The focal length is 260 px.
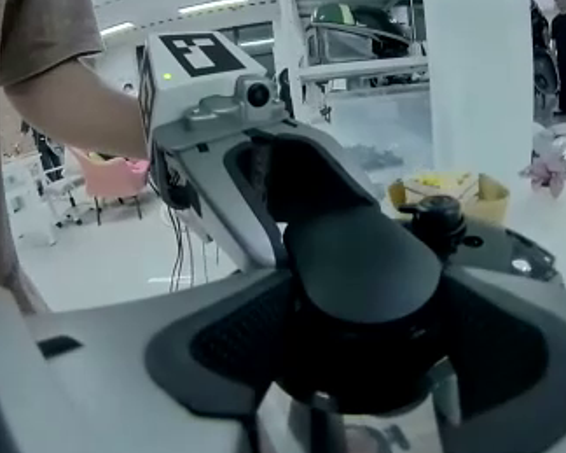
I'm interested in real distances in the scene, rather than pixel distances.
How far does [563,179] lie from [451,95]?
43.9 cm

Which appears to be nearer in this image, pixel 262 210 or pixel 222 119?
pixel 262 210

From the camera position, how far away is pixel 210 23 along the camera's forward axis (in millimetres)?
4250

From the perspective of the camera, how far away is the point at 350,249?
11.9cm

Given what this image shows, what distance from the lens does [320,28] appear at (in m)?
0.719

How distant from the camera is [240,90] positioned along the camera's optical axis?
0.176 meters

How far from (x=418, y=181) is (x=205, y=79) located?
0.293 m

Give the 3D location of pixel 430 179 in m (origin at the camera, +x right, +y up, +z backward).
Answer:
(0.194, 0.055, -0.310)

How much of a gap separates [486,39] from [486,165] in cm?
36.6

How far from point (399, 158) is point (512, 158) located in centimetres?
45.1

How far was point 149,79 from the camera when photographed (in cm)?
16.3

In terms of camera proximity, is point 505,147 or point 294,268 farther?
point 505,147

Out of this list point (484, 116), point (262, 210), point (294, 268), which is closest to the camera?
point (294, 268)

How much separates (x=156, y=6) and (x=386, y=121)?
5.238 m

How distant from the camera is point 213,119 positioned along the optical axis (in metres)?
0.172

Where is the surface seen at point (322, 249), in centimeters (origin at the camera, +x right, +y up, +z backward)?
(1.7, -1.0, -12.2)

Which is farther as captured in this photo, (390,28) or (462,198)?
(390,28)

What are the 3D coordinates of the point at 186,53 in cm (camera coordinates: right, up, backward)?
(-7.9, 11.9, -16.9)

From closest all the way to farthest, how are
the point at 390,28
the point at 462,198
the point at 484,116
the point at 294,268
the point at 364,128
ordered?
the point at 294,268
the point at 462,198
the point at 484,116
the point at 390,28
the point at 364,128

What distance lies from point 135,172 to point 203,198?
3.013 meters

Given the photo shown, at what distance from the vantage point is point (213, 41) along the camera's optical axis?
0.187m

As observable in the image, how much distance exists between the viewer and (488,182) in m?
0.307

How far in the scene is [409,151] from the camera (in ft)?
3.019
